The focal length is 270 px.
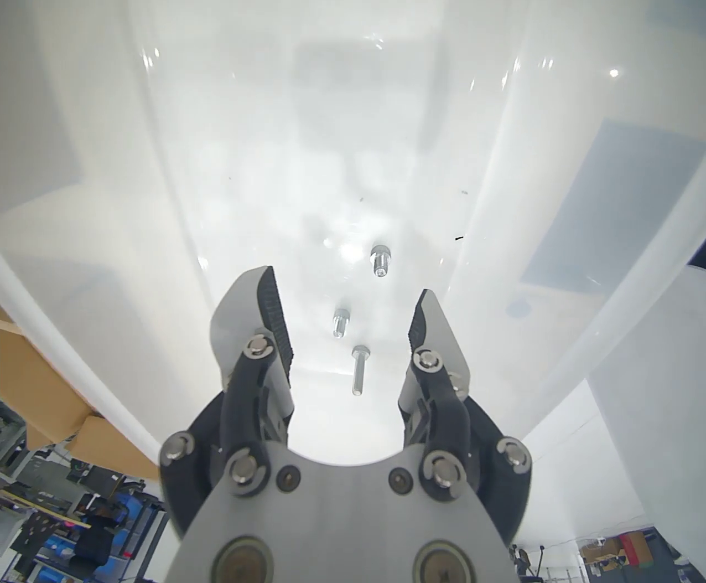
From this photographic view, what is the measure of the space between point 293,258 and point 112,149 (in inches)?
4.85

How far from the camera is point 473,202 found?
0.142m

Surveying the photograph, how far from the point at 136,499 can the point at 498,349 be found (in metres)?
5.606

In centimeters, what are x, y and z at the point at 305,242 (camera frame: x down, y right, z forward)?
(-3.1, -3.0, 16.6)

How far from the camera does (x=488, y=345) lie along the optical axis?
0.672 feet

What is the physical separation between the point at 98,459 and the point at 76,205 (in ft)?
1.295

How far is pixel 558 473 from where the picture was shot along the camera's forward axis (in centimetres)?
167.6

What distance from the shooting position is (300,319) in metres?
0.207

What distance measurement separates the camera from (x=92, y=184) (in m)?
0.156

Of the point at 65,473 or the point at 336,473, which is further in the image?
the point at 65,473

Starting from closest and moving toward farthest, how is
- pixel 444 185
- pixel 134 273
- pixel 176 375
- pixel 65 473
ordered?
pixel 444 185 → pixel 134 273 → pixel 176 375 → pixel 65 473

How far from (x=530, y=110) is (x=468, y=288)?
0.098 metres

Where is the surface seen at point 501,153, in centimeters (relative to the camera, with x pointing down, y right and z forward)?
(-6.7, 7.2, 12.7)

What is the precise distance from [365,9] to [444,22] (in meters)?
0.032

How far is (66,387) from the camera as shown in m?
0.338

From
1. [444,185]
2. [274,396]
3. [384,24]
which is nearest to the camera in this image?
[274,396]

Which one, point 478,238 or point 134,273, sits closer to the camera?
point 478,238

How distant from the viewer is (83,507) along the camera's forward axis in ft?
8.933

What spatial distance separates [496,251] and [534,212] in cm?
2.7

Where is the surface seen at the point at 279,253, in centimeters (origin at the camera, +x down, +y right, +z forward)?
(-2.5, -4.9, 17.3)

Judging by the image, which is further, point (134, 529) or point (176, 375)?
point (134, 529)

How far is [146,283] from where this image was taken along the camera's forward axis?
0.665ft

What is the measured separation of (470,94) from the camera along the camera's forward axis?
4.52 inches
